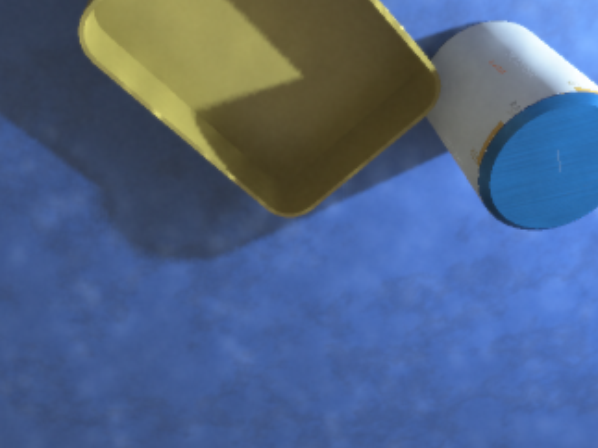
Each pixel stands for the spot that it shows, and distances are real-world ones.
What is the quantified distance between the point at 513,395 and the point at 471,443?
6.6 centimetres

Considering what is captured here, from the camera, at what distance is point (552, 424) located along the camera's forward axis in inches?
24.41

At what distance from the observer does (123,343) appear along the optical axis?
506 millimetres

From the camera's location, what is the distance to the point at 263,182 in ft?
1.39

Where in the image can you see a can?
(528, 126)

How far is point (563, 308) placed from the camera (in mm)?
541

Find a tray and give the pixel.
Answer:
(258, 47)

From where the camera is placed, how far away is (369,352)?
54.3cm

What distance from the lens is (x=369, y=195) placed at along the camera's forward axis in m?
0.46

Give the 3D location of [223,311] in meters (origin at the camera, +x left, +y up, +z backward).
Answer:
(0.056, -0.065, -0.501)

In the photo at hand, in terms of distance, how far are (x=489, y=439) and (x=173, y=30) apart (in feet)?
1.49

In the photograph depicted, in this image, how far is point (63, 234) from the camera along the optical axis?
447 millimetres

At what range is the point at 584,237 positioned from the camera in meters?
0.51

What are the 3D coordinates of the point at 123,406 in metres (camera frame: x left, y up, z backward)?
(0.143, -0.148, -0.543)
